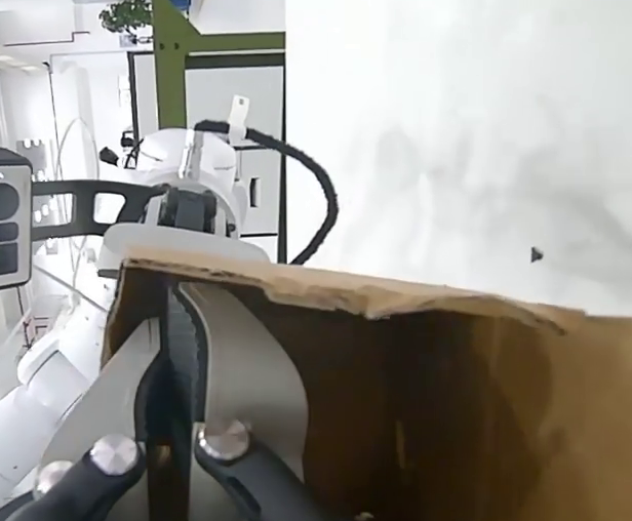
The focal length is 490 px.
* **the surface at (419, 116) z distance from camera:** 14in
* **the surface at (489, 12) z distance from camera:** 11in
* **less depth (the surface at (492, 267) vs the surface at (64, 399)):** The surface at (492, 267)
* **greater camera distance (the surface at (476, 223), the surface at (319, 93)):** The surface at (319, 93)
* **the surface at (553, 188) distance from viewpoint:** 10in
